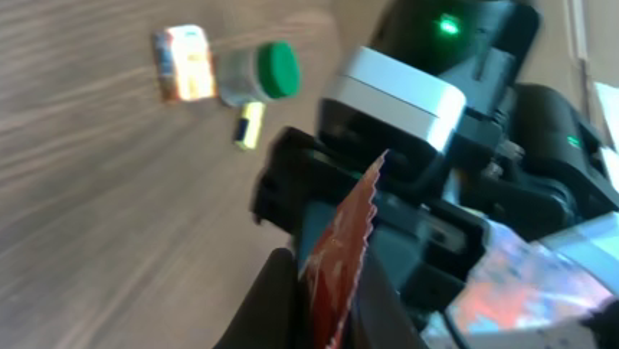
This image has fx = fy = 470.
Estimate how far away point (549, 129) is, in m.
0.250
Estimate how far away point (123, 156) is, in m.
0.408
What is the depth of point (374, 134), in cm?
15.7
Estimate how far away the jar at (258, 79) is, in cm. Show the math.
Real size ≈ 6.1 cm
Edges: (251, 48), (264, 101)
Apparent size = √((264 − 251)² + (101 − 48)²) = 55 px
Depth = focal length × real size / apparent size = 470 × 6.1 / 55 = 52.1 cm
